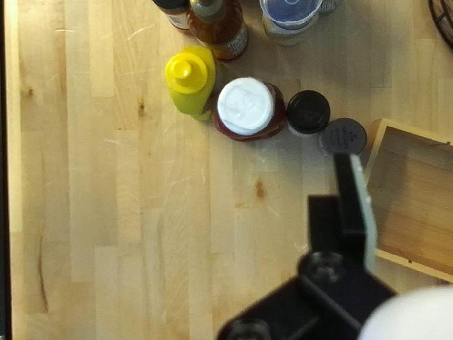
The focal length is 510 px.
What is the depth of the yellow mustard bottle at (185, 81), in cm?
47.7
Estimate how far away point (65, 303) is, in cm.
62.3
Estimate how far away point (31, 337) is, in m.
0.623
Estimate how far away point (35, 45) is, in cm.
61.8
